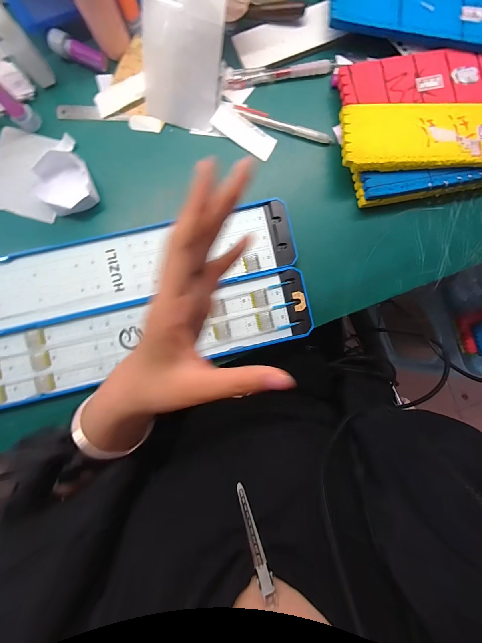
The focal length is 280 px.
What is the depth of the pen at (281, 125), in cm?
35.6
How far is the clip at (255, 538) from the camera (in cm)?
20.5
